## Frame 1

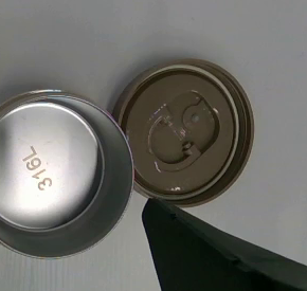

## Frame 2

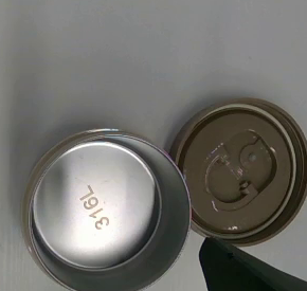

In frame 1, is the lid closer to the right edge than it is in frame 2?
no
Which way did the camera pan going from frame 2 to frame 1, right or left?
right
